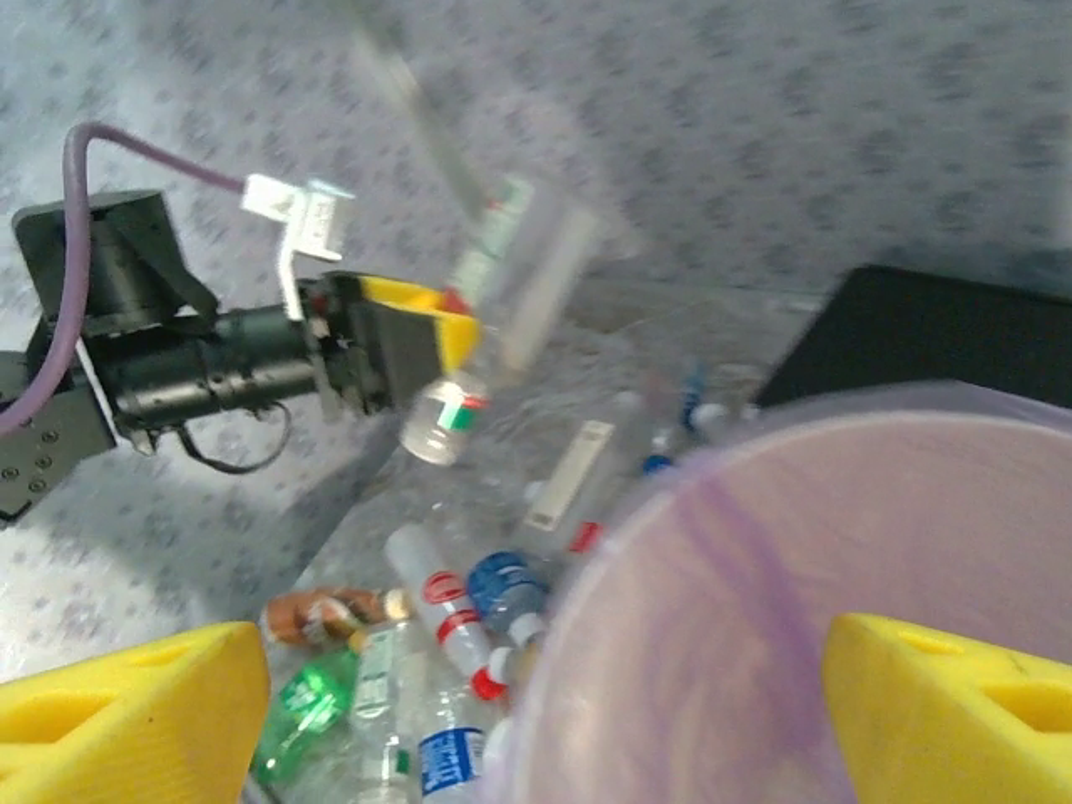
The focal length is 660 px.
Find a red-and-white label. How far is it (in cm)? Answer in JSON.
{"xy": [444, 587], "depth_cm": 64.0}
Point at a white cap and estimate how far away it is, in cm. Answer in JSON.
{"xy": [526, 620], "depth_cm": 58.0}
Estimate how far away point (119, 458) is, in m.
0.689
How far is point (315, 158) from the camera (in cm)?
78.1
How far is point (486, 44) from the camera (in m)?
0.714
